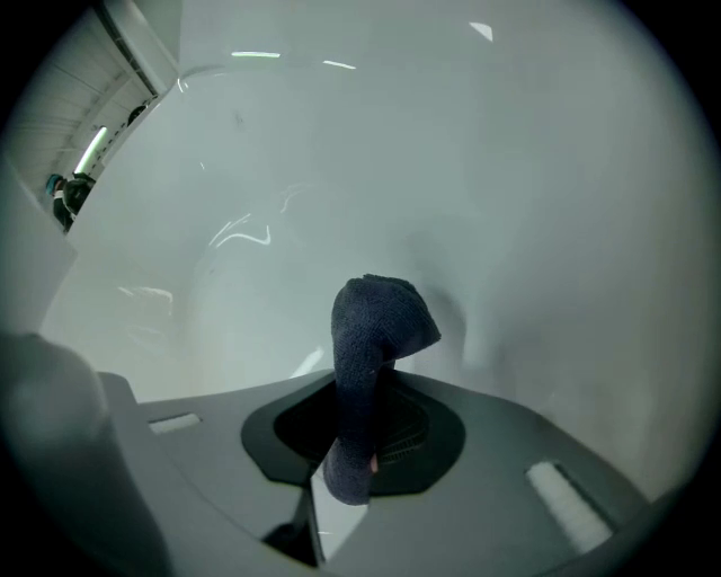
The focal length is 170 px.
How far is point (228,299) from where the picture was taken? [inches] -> 13
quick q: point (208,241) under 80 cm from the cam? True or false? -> true
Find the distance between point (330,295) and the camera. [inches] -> 9
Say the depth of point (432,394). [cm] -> 7
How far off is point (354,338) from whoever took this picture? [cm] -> 9
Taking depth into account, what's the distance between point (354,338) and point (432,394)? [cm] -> 5
